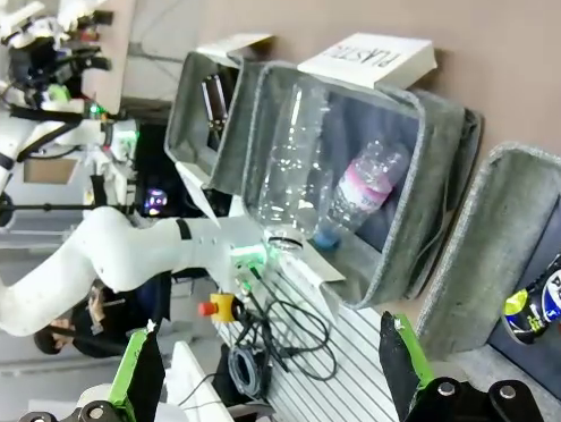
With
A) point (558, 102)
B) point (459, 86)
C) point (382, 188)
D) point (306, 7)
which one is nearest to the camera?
point (558, 102)

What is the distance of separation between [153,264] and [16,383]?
2933mm

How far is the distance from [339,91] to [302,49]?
0.132 metres

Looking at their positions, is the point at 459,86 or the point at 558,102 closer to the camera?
the point at 558,102

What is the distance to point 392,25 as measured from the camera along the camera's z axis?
47.1cm

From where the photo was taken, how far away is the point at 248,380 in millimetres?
961

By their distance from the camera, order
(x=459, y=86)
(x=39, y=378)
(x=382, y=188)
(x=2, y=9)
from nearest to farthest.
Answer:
(x=459, y=86) → (x=382, y=188) → (x=39, y=378) → (x=2, y=9)

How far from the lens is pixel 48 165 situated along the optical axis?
2.145 metres

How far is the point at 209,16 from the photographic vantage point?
0.900 m

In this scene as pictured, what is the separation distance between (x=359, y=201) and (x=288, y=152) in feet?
0.541

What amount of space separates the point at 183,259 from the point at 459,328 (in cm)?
62.1

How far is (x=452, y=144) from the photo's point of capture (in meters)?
0.356

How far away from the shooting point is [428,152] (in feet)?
1.115

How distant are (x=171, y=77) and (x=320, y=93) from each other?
2.291 meters

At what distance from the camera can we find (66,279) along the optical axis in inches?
28.39

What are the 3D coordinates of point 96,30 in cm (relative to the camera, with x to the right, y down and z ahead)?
(-96.8, -99.2, 193.5)

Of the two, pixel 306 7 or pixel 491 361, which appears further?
pixel 306 7

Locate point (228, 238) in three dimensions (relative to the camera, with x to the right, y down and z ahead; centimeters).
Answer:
(-11.4, 6.0, 89.9)

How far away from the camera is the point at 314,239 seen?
53.8 cm

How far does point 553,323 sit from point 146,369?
13.63 inches

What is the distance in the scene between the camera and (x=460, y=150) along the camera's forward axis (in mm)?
383

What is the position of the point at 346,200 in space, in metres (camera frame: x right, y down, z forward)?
(0.077, -0.013, 0.483)
